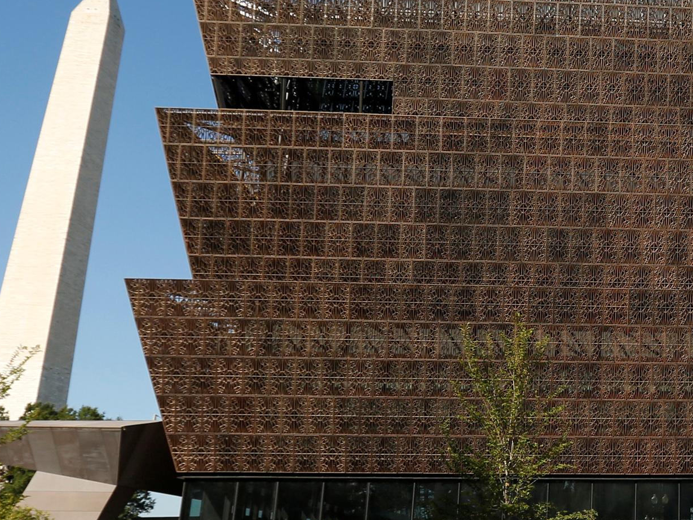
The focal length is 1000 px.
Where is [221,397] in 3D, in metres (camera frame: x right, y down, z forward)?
(-4.65, 5.17, 38.65)

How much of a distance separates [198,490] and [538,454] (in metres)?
15.4

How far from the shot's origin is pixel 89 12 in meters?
63.7

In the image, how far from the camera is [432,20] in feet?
127

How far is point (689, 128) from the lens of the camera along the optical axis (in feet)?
124

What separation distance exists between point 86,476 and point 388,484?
12.5 meters

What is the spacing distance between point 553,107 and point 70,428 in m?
22.6

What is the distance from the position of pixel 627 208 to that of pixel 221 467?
18446mm

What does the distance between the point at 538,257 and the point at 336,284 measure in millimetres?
7699

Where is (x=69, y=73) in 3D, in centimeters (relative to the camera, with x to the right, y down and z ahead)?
(-1660, -1125, 6243)

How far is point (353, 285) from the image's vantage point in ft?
124

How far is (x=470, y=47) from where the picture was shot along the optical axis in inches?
1513

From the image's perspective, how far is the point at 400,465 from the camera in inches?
1527

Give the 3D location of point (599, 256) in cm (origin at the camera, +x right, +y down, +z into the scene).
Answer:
(965, -14, 3768)

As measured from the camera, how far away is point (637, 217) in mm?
37668

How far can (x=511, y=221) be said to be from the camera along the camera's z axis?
37.8m

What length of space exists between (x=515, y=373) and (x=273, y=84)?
17.0m

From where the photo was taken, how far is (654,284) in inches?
1480
